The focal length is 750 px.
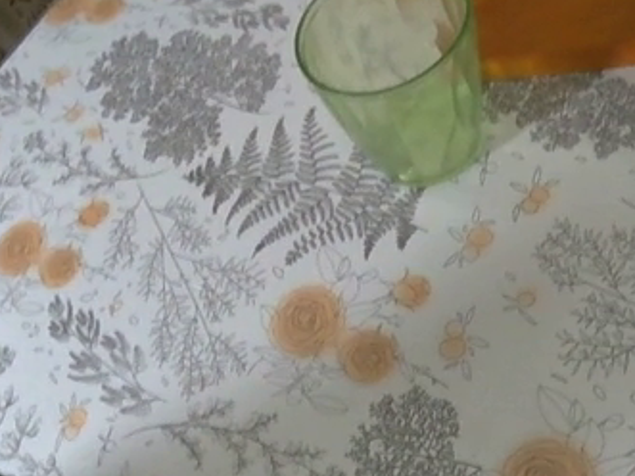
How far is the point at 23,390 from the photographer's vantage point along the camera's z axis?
0.439 metres

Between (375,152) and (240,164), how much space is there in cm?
11.3

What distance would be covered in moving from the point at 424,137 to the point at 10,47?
47.4 centimetres

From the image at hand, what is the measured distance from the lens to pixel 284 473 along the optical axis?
35.5cm

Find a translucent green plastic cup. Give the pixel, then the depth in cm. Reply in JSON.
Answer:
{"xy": [388, 64], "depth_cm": 38.8}

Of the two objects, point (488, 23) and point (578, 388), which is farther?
point (488, 23)

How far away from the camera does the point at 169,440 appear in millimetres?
387

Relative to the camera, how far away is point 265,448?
36.5 cm

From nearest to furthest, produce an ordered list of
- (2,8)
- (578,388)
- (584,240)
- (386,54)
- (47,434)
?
1. (578,388)
2. (584,240)
3. (386,54)
4. (47,434)
5. (2,8)

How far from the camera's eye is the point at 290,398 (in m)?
0.373

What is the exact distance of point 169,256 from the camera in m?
0.449

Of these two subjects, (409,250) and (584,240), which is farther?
(409,250)

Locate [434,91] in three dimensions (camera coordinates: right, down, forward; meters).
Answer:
(0.052, -0.064, 0.335)

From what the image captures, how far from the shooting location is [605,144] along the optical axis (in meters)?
0.378

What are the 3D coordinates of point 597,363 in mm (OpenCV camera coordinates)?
(126, 56, 325)

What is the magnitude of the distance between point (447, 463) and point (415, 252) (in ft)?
0.369

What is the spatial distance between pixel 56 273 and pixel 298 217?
0.527ft

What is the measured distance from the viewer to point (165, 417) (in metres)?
0.395
